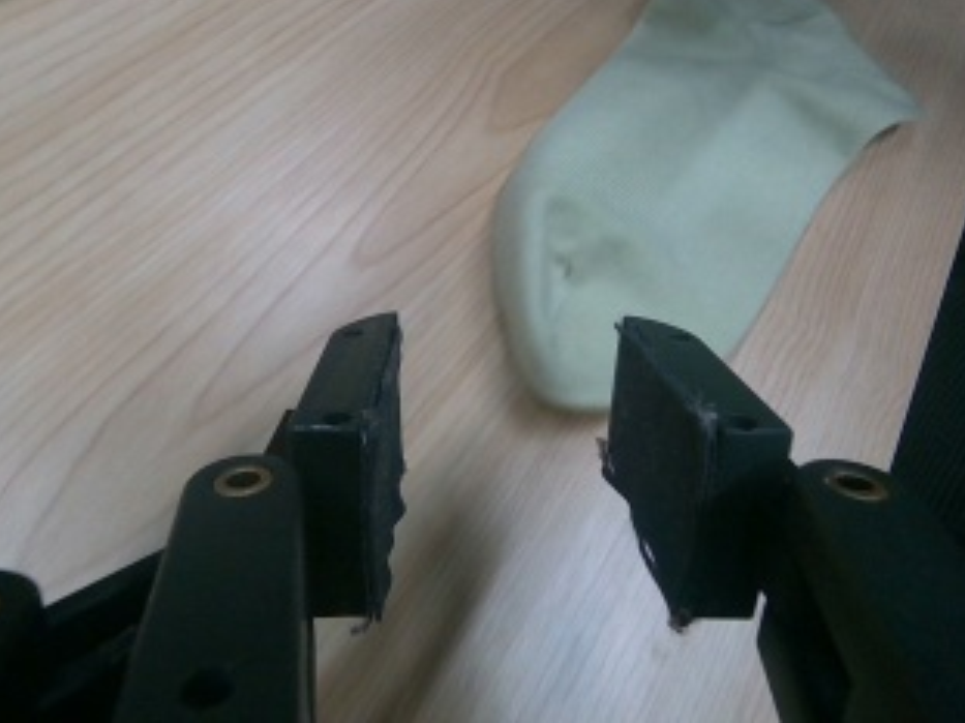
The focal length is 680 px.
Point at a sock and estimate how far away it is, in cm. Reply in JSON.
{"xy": [671, 197], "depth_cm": 17.4}
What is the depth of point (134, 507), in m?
0.12
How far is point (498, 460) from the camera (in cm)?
13.6
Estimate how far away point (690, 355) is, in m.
0.09
